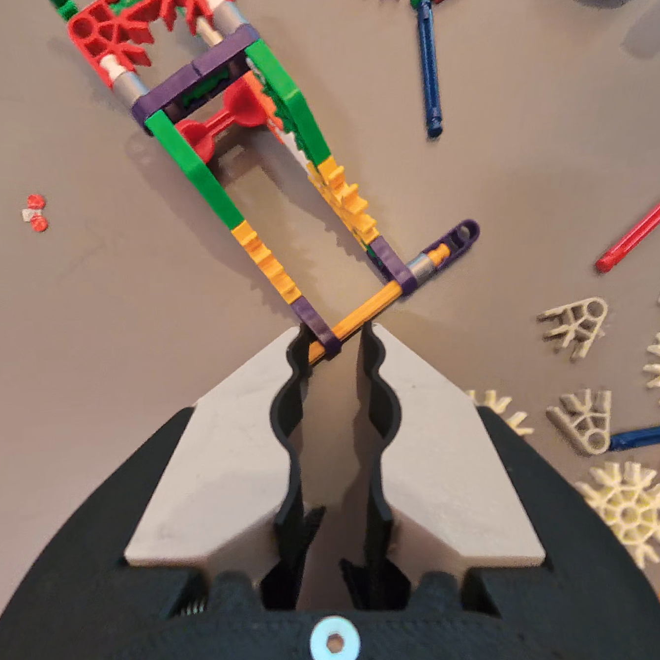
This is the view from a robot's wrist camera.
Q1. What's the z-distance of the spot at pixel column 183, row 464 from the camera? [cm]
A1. Estimated at 7.7 centimeters.

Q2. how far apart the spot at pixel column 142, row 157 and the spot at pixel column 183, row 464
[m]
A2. That's roughly 0.140 meters.

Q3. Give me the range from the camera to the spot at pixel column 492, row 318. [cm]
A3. Roughly 15.6 centimeters.

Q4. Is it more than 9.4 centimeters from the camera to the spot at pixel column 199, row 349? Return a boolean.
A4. True

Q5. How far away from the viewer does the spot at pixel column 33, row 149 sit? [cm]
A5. Around 17.1 centimeters.

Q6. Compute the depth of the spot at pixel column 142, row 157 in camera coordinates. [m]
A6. About 0.170 meters.

